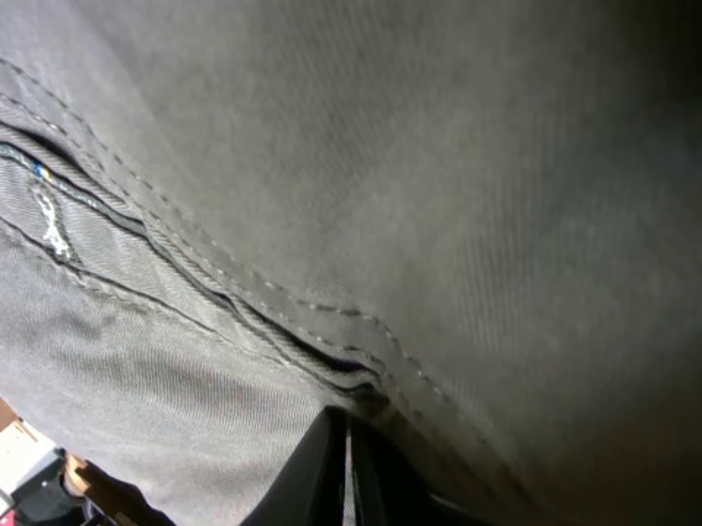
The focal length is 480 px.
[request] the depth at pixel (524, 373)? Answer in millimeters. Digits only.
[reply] 71
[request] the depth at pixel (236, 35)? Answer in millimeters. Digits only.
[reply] 61
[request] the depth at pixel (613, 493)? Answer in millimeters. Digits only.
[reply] 73
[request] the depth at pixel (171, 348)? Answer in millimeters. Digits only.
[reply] 118
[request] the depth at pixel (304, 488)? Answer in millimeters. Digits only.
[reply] 62
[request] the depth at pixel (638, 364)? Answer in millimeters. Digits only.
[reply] 62
